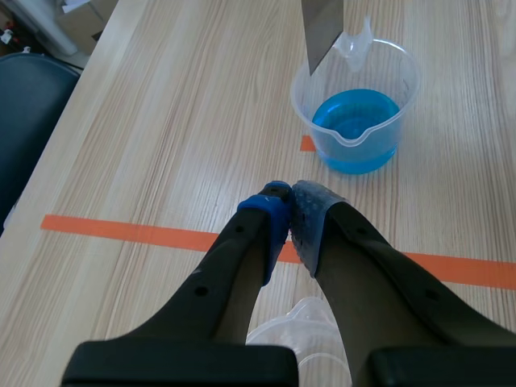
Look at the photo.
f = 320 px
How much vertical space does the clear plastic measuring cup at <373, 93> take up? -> It stands 8.8 cm high.
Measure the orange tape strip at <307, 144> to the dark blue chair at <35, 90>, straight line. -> About 44.6 cm.
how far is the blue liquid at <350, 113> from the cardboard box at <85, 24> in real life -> Somewhere around 208.3 cm.
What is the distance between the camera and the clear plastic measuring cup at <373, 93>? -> Somewhere near 28.6 cm.
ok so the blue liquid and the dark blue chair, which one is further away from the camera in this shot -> The dark blue chair is more distant.
